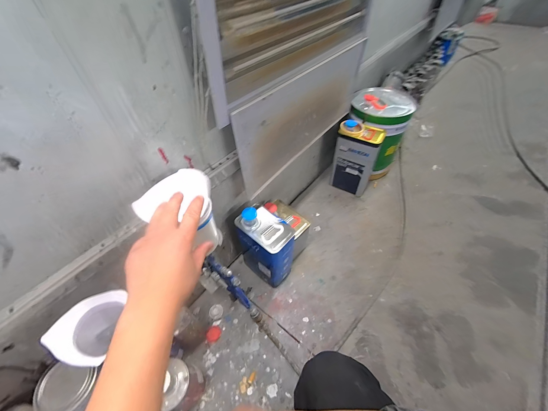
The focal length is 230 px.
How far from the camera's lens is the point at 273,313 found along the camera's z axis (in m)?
0.786

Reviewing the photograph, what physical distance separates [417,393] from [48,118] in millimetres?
997

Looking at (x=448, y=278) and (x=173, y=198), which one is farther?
(x=448, y=278)

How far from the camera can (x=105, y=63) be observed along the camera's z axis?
329 millimetres

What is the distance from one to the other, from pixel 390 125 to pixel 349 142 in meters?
0.205

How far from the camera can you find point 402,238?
3.191 ft

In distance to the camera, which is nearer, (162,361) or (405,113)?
(162,361)

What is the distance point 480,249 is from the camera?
35.87 inches

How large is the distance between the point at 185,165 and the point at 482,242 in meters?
1.127

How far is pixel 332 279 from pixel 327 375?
16.69 inches

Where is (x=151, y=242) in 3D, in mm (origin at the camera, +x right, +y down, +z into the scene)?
(-156, 47, 298)

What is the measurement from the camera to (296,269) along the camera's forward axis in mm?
875

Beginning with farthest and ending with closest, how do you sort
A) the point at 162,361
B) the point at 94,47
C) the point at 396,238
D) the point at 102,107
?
the point at 396,238
the point at 102,107
the point at 94,47
the point at 162,361

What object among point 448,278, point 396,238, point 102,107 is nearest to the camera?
point 102,107

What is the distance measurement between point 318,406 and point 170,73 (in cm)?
63.6

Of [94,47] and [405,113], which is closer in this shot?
[94,47]

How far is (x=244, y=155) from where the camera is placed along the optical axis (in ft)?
1.879

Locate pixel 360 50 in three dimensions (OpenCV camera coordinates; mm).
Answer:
(307, -547, 829)

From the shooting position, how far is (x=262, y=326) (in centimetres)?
58.7

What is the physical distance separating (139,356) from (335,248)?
0.778 metres

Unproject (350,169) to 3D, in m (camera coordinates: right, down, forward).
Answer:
(0.346, -0.162, 1.056)

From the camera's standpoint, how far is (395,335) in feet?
2.446

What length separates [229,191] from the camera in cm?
68.3
